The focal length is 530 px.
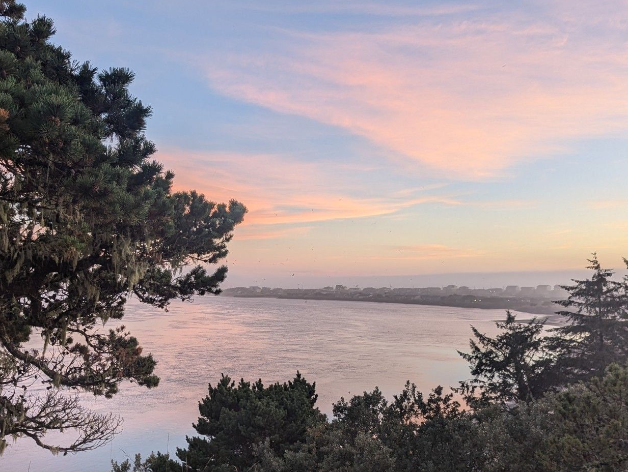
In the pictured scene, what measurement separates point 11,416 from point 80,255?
3873 mm

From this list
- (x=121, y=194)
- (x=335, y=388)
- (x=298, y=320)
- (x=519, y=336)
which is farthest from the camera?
(x=298, y=320)

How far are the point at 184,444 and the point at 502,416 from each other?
13.0 meters

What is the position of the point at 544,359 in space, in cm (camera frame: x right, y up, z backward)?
(768, -425, -1911)

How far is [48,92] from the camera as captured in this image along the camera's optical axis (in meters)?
4.84

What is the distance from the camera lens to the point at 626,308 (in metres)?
20.6

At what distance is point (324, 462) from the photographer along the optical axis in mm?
7513

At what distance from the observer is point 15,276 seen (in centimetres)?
632

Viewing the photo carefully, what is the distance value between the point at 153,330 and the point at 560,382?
118 ft

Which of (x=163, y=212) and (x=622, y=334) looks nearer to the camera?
(x=163, y=212)

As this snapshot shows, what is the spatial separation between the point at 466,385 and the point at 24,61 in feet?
49.3

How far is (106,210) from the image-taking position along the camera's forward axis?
5386 mm

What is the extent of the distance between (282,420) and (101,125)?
624cm

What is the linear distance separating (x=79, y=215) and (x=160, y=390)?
21.6 metres

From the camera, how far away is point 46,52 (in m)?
6.47

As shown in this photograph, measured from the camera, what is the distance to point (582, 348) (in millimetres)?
19720

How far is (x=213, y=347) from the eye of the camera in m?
36.0

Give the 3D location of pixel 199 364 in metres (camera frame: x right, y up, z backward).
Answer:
(-6.69, -7.46, -29.57)

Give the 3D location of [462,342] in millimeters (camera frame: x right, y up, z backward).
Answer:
(10782, -7998, -41028)

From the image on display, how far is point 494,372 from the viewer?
1850cm

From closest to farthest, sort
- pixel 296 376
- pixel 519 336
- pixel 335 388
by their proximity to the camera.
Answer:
pixel 296 376 → pixel 519 336 → pixel 335 388

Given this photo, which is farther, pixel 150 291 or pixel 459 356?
pixel 459 356

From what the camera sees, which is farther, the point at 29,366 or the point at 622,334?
the point at 622,334
